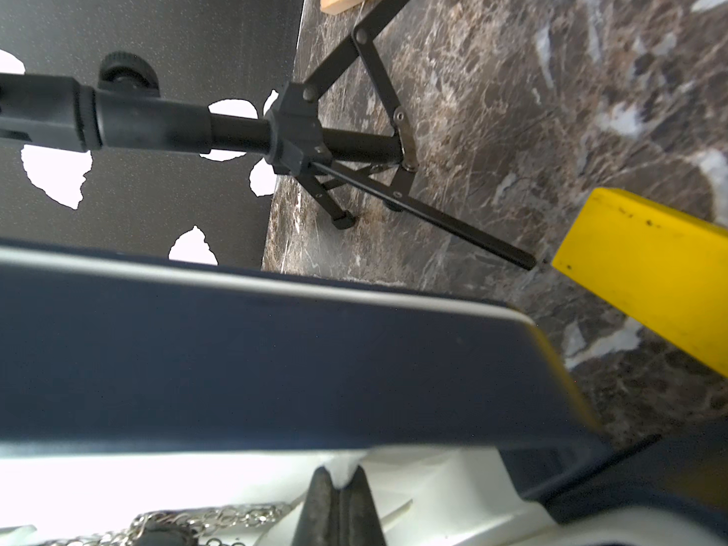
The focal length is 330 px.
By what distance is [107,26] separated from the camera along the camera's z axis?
0.298 metres

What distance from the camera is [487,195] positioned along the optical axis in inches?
6.67

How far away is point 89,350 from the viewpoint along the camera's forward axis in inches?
1.68

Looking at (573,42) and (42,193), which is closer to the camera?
(573,42)

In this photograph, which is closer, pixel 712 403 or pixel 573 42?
pixel 712 403

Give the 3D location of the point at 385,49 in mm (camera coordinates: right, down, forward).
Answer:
(13, -137, 230)

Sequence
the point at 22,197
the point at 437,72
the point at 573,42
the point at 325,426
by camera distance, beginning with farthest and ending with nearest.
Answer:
the point at 22,197, the point at 437,72, the point at 573,42, the point at 325,426

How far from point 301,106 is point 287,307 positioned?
121mm

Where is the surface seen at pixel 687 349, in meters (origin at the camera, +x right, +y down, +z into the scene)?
(0.090, 0.020, 0.101)

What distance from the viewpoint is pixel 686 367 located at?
0.112 m

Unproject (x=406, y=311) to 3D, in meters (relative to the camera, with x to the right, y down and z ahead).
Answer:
(0.008, 0.007, 0.068)

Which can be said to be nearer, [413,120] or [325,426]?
[325,426]

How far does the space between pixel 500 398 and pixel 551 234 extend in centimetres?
10.4

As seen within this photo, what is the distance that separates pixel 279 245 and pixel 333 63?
0.315 meters

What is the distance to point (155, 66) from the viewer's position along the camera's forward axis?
1.098 feet

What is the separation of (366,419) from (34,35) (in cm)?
43.3

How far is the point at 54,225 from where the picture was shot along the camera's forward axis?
15.51 inches

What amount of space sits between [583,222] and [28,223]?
555 millimetres

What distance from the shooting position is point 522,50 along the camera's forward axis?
5.97 inches

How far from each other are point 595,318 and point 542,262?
28 mm

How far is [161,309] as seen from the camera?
0.051 m

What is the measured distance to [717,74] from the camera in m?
0.105

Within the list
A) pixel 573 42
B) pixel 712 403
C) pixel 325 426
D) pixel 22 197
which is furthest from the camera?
pixel 22 197
